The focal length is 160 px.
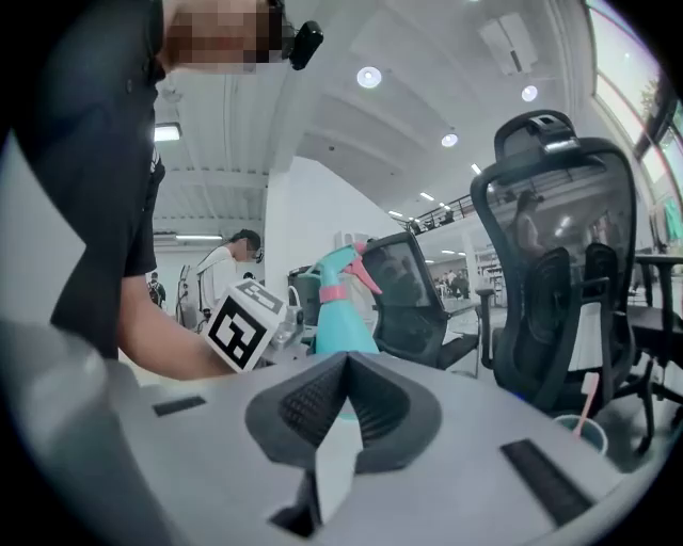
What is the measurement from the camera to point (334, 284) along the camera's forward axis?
187 mm

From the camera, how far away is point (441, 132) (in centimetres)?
324.7

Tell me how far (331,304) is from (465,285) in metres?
5.750

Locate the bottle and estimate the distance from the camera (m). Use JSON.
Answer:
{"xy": [338, 321], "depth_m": 0.171}

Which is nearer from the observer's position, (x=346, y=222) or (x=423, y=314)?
(x=423, y=314)

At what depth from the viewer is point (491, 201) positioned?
1.034ft

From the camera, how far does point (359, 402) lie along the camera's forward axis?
0.089 m

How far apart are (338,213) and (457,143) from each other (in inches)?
174.08

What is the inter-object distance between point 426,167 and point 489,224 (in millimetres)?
5803

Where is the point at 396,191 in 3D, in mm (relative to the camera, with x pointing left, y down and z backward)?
(-1760, -2935, -5392)

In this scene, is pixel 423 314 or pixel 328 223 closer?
pixel 423 314

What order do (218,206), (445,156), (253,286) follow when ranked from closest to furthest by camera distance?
(253,286) < (218,206) < (445,156)

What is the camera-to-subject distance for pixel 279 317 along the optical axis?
6.09 inches

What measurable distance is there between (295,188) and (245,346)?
3.079 meters

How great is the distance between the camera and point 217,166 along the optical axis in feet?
5.560

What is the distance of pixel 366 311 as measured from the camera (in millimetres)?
1130

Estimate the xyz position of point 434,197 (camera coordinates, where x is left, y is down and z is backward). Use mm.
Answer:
(-3228, -2762, -5281)

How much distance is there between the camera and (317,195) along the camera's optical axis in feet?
9.448
